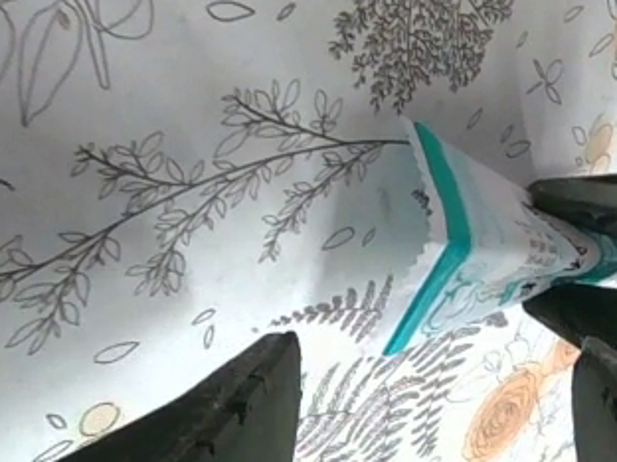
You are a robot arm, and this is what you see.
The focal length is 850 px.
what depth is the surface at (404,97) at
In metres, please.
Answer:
roughly 0.176 metres
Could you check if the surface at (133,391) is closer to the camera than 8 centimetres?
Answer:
no
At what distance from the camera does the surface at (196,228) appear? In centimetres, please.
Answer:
roughly 15.5 centimetres
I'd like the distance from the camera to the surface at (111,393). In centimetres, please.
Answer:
roughly 16.0 centimetres
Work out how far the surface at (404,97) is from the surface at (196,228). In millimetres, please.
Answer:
roughly 52 millimetres
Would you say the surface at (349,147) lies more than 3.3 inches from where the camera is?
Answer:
yes
